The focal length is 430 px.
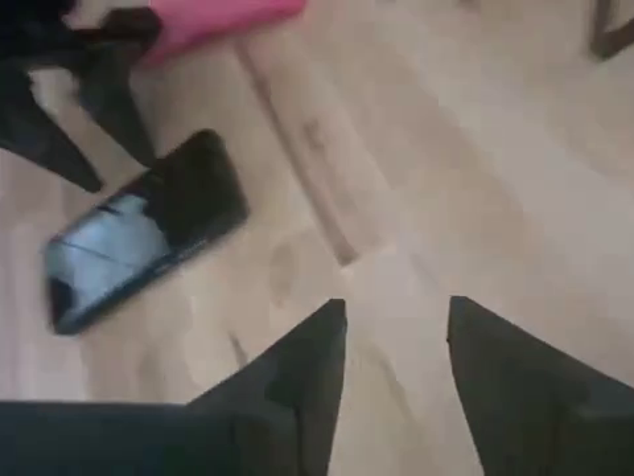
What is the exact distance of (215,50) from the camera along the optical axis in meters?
0.33

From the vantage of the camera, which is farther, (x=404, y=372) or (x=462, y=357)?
(x=404, y=372)

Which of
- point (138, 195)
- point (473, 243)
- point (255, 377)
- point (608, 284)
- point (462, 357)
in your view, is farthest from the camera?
point (138, 195)

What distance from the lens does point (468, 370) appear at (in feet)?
0.29

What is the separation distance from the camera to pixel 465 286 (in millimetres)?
187

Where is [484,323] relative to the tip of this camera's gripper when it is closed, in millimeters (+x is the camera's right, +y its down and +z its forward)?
(14, -1, -22)

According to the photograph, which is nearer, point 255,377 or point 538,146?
point 255,377

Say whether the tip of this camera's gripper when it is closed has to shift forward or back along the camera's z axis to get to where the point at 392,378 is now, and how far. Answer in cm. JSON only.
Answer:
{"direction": "forward", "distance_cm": 8.2}

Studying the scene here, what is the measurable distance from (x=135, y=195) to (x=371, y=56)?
0.18 meters

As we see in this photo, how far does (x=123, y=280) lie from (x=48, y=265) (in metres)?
0.08

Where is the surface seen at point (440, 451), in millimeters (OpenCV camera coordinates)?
(51, 87, 171)

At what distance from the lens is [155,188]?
292mm

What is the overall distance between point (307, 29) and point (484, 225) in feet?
0.62

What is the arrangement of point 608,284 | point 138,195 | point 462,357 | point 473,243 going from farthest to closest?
point 138,195
point 473,243
point 608,284
point 462,357

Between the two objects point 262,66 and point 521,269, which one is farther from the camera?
point 262,66

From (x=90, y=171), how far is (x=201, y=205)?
69mm

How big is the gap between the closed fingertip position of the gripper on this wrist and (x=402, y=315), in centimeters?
9.3

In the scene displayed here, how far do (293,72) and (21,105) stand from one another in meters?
0.15

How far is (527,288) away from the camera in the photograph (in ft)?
0.56

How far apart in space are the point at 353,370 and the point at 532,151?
13.2 centimetres

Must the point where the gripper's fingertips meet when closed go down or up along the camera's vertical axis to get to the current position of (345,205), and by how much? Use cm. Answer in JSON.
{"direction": "up", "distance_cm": 3.6}

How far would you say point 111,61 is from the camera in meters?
0.28

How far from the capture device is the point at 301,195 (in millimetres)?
249

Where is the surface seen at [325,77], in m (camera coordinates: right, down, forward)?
(0.006, -0.101, 0.271)

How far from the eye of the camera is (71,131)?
38.2 cm

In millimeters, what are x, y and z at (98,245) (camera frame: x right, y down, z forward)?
(-144, 5, 298)

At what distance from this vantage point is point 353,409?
0.636ft
